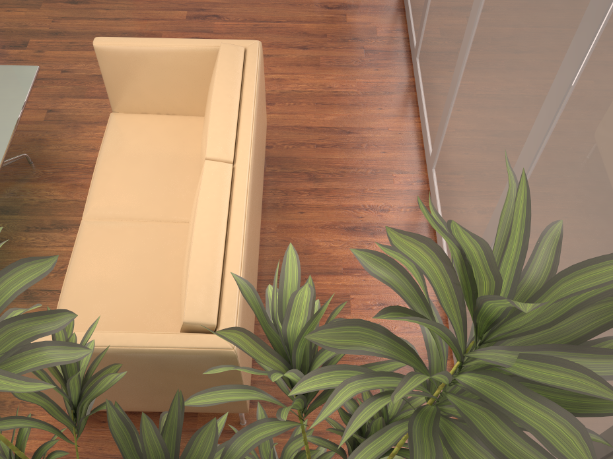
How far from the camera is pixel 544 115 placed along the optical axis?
75.0 inches

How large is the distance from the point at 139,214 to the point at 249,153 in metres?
0.69

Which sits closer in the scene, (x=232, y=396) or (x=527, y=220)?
(x=527, y=220)

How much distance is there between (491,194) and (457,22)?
1123 millimetres

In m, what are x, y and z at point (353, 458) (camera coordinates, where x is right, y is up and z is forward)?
(0.09, -0.46, 1.13)

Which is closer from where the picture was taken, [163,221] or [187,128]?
[163,221]

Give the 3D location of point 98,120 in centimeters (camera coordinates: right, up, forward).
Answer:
(-136, 71, 387)

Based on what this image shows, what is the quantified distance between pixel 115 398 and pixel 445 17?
262 cm

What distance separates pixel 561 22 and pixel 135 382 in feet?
6.34

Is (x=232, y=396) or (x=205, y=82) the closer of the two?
(x=232, y=396)

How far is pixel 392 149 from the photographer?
3763 mm

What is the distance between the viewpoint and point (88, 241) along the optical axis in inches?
109

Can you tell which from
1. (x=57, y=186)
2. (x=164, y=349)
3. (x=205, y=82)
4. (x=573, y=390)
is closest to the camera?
(x=573, y=390)

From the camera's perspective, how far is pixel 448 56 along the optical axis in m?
3.24

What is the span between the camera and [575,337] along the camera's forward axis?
38.9 inches

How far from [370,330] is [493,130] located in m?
1.60

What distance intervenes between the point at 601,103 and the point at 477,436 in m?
0.98

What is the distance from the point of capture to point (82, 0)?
4666mm

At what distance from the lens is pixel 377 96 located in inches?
160

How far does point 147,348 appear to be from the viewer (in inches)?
79.9

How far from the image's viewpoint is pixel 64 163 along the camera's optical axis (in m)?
3.64

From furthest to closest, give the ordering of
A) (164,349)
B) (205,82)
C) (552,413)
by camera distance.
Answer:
(205,82), (164,349), (552,413)

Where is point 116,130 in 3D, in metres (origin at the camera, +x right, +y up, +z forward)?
(-1.03, 0.53, 3.22)
